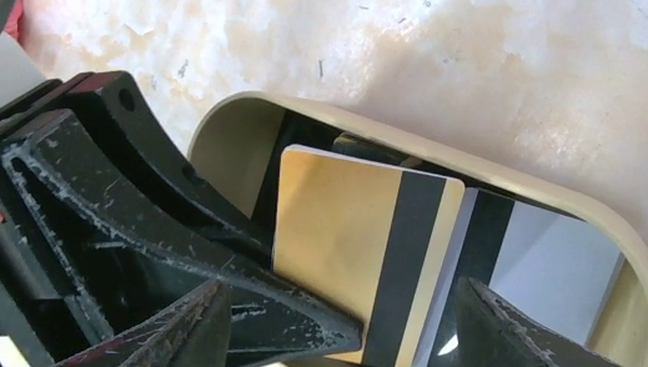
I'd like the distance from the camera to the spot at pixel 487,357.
Looks like 11.2 centimetres.
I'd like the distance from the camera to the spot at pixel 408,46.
Looks like 22.3 centimetres.
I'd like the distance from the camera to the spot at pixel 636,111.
Looks like 17.5 centimetres.
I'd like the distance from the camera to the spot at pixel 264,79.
Looks like 26.7 centimetres.
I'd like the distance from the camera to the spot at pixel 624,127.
Looks like 17.7 centimetres.
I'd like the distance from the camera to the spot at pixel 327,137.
Looks like 23.0 centimetres.
